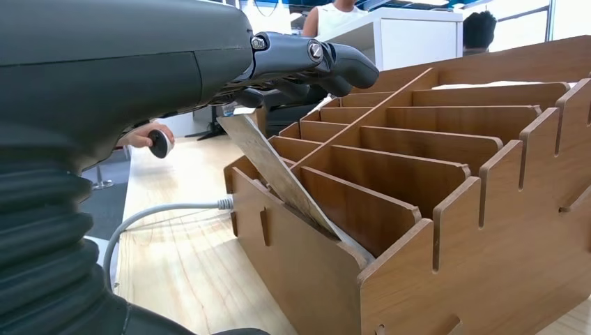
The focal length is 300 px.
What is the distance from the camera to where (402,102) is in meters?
0.206

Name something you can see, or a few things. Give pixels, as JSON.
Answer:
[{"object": "organizer", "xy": [417, 230]}, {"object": "pale room key card", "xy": [279, 176]}]
